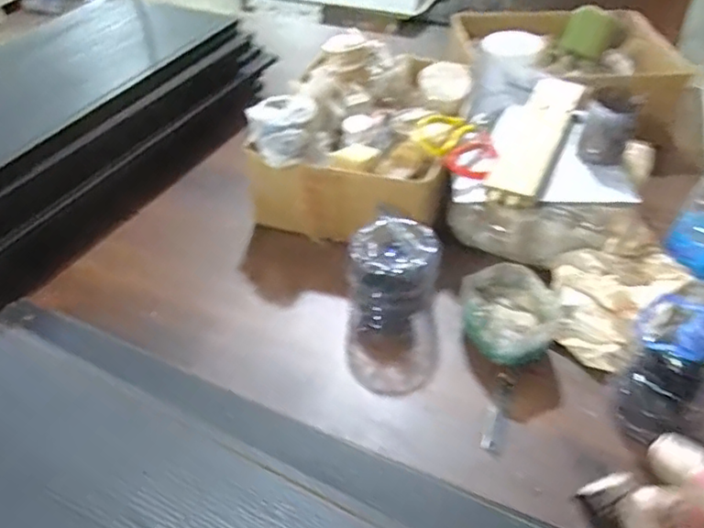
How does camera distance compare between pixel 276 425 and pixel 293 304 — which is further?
pixel 293 304

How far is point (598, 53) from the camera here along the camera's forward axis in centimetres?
102.3

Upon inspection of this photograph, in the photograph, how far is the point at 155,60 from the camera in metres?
0.89

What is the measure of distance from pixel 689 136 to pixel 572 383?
0.68m

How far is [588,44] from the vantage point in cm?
102.5

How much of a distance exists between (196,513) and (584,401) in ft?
1.28

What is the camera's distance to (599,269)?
69.1 centimetres

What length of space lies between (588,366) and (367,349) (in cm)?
24.0

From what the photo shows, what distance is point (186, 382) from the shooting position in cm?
58.1

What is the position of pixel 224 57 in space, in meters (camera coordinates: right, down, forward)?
(-0.202, -0.327, 0.966)

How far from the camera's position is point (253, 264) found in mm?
794

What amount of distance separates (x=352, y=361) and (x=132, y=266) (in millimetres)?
330

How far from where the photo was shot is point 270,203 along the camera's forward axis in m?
0.80

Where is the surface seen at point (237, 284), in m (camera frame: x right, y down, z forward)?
(-0.144, 0.026, 0.770)

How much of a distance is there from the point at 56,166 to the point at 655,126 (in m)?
0.86

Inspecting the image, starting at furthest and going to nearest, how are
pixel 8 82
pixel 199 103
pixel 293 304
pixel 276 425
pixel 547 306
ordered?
1. pixel 199 103
2. pixel 8 82
3. pixel 293 304
4. pixel 547 306
5. pixel 276 425

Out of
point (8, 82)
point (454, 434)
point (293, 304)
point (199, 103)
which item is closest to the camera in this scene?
point (454, 434)

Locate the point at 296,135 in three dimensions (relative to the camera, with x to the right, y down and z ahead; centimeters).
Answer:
(-6.6, -15.2, 72.3)

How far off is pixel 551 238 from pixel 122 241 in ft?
1.82

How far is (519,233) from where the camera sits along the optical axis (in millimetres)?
752

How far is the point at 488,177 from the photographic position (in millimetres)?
701

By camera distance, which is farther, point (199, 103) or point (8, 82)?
point (199, 103)

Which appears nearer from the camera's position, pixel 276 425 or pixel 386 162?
pixel 276 425
